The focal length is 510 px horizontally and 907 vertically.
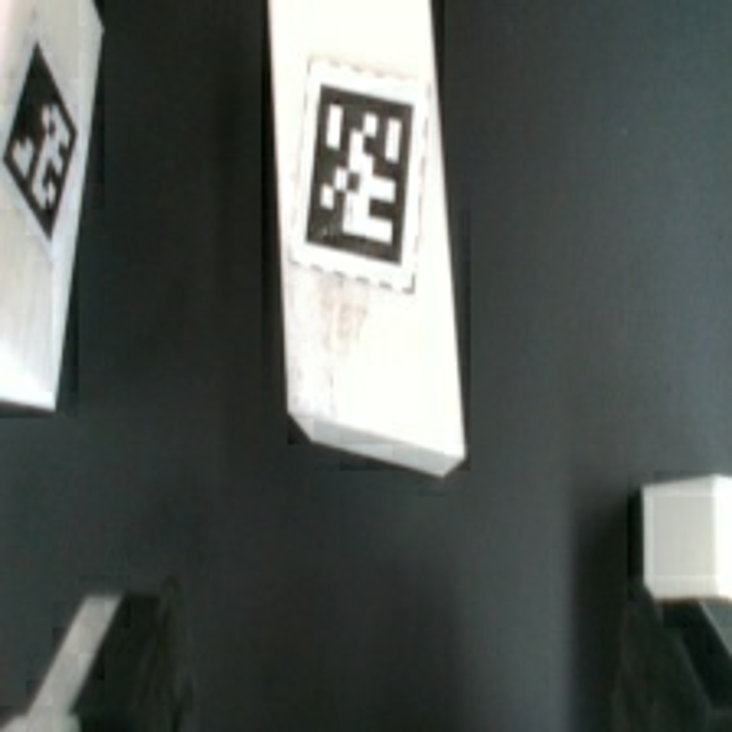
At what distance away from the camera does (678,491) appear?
0.12 m

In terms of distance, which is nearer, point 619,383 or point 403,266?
point 403,266

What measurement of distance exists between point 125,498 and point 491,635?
0.316 feet

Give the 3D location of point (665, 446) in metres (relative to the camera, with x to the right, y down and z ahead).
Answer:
(0.076, 0.013, 0.134)

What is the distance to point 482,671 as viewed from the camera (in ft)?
0.42

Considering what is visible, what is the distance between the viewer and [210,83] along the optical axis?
0.479 ft

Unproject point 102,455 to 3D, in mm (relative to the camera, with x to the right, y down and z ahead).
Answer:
(-71, 14, 137)

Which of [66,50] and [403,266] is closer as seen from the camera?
[403,266]

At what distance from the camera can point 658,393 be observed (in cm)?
13.6

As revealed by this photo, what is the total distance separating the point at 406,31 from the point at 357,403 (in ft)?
0.15

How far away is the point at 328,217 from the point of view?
0.345 ft

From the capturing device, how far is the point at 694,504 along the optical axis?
111 mm

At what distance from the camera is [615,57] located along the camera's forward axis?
0.14 metres

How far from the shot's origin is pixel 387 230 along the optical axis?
0.343ft

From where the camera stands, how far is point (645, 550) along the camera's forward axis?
0.13m

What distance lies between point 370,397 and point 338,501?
0.124 feet

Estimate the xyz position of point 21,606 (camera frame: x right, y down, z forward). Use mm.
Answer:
(-90, 36, 133)

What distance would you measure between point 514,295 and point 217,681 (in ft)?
0.31

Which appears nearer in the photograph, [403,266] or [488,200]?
[403,266]

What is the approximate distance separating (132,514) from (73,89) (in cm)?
6.4

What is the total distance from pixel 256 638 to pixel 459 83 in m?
0.10
